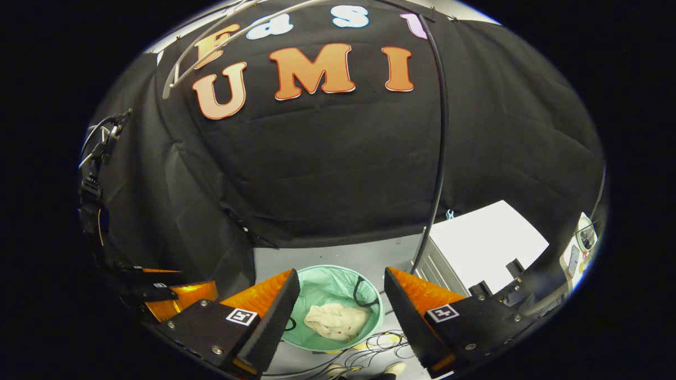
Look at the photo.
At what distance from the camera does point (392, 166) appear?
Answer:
approximately 0.908 m
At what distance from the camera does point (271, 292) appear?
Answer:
approximately 0.097 m
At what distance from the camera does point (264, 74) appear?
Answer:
approximately 0.603 m
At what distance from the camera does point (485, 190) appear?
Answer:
approximately 1.032 m
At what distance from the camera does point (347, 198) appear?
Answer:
approximately 0.998 m
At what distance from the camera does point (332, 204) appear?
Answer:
approximately 1.016 m
